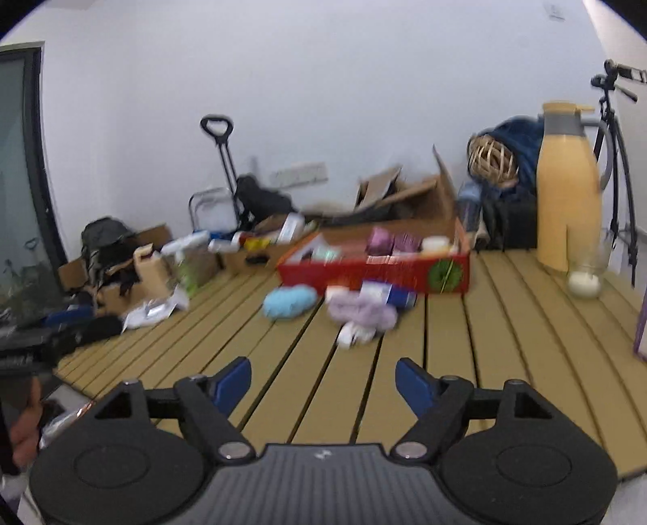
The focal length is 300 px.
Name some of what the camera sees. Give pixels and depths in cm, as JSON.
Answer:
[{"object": "red cardboard box", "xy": [376, 273], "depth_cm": 47.1}, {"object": "light blue plush", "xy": [289, 301], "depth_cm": 46.8}, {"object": "lilac fluffy cloth", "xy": [362, 311], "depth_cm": 38.9}]

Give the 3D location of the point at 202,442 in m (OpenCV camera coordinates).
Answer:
(-0.029, 0.035, 0.060)

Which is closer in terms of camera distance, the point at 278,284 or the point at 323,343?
the point at 323,343

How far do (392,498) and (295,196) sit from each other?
1.310 meters

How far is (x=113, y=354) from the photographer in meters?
0.487

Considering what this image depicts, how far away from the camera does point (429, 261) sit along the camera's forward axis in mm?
433

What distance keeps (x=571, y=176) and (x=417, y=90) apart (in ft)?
2.679

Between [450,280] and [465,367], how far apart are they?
17.5 centimetres

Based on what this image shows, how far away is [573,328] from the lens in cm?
29.2

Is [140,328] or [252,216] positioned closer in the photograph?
[140,328]

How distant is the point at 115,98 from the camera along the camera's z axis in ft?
4.050

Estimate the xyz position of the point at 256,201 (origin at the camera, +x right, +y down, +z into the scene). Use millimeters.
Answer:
(-252, -335, 1064)

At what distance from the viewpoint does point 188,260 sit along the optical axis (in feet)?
2.322

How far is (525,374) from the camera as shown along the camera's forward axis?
25.9cm

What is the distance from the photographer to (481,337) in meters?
0.337

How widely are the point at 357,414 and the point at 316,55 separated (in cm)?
128.0

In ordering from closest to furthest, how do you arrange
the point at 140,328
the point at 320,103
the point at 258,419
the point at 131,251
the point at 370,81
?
1. the point at 258,419
2. the point at 140,328
3. the point at 370,81
4. the point at 320,103
5. the point at 131,251

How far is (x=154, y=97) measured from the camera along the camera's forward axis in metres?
1.192
